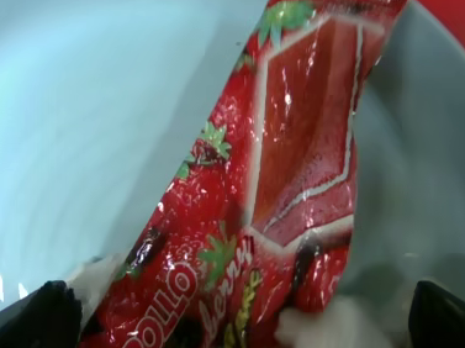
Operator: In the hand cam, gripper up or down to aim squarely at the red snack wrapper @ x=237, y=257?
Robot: I'd say up.
